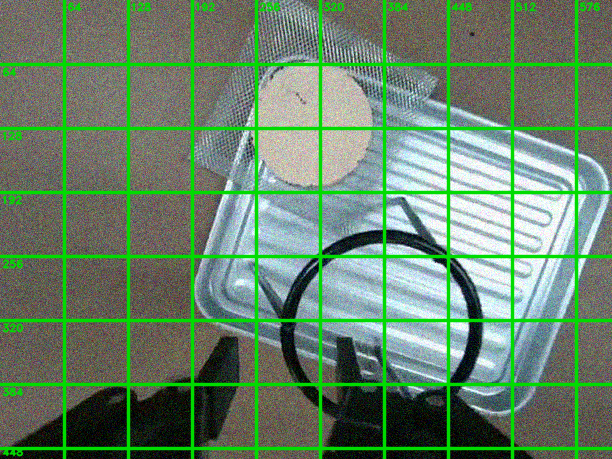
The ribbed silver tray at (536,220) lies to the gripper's right.
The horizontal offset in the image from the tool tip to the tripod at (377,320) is 2 inches to the right.
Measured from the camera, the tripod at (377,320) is 11 inches away.
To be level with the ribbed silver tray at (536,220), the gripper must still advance 5 inches.
